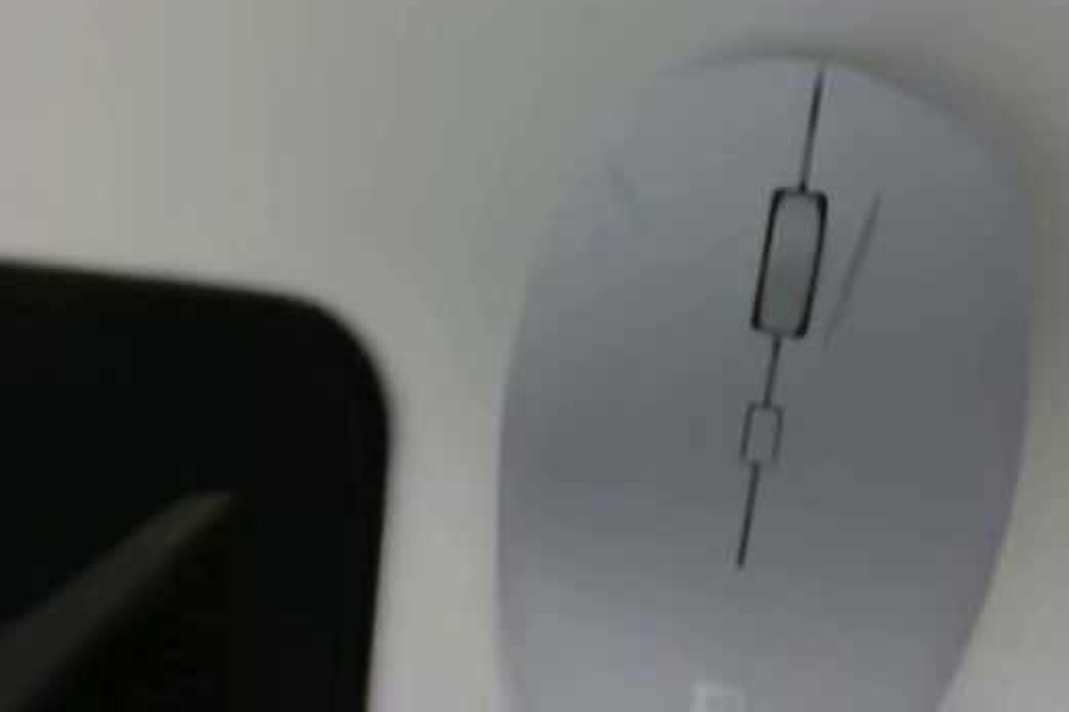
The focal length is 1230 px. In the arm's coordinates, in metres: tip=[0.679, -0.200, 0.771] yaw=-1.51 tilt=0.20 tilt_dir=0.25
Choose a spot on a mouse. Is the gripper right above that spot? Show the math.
Mouse: pixel (764, 392)
Going straight down, the gripper lands at: (699, 406)
Offset right in the picture ≈ 0.008 m
Offset up in the picture ≈ 0.003 m
Picture right, in the arm's axes = (cos(yaw), sin(yaw)) = (cos(-1.51), sin(-1.51)) = (0.061, -0.998)
Picture up, in the arm's axes = (-sin(yaw), cos(yaw)) = (0.998, 0.061)
Move = offset right · picture right + offset up · picture up = 0.008 · (0.061, -0.998) + 0.003 · (0.998, 0.061) = (0.003, -0.008) m
New position = tip + move = (0.679, -0.200) + (0.003, -0.008) = (0.682, -0.208) m
Length of the move = √(0.003² + (-0.008)²) = 0.009 m
Lined up (within 0.02 m)? 0.009 < 0.02, so yes
